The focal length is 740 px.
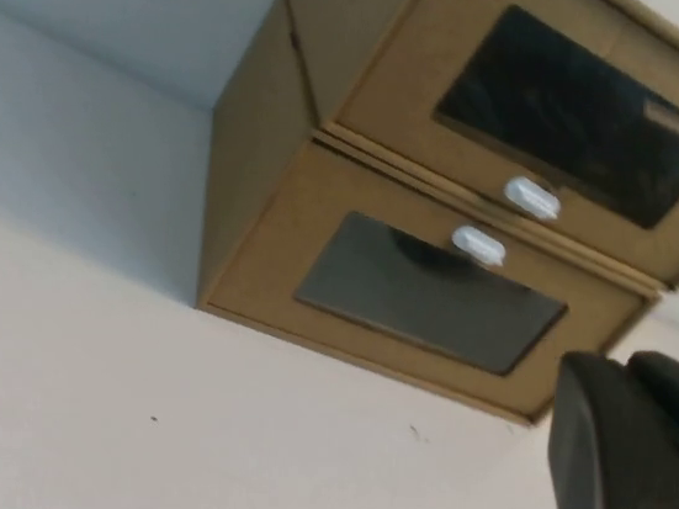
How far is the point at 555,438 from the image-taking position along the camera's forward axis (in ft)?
0.389

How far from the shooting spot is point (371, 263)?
1.392 feet

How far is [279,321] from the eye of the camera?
429 mm

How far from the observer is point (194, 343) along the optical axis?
1.295 feet

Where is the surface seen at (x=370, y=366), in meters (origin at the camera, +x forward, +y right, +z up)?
(0.460, 0.019, -0.069)

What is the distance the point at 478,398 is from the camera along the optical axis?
1.573ft

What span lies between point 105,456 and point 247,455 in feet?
0.224

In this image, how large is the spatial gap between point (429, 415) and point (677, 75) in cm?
23.4

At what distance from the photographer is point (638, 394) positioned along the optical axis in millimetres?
100

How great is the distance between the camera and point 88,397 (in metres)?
0.332

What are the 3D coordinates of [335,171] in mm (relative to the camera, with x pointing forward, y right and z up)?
(382, -2, 42)

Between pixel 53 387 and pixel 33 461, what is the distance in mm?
39

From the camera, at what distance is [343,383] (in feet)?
1.434

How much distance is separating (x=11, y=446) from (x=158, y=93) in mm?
366

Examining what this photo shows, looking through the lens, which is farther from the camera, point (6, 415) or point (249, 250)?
point (249, 250)

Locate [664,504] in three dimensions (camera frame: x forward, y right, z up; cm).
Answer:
(7.4, 3.1, -2.4)

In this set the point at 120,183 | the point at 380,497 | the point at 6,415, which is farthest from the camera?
the point at 120,183

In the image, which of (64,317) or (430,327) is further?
(430,327)

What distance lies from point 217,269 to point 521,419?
0.735 ft

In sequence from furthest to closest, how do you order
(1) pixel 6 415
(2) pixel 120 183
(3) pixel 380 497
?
1. (2) pixel 120 183
2. (3) pixel 380 497
3. (1) pixel 6 415

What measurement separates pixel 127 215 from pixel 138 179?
0.045m

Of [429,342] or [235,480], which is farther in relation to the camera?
[429,342]

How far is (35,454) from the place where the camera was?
0.298 meters
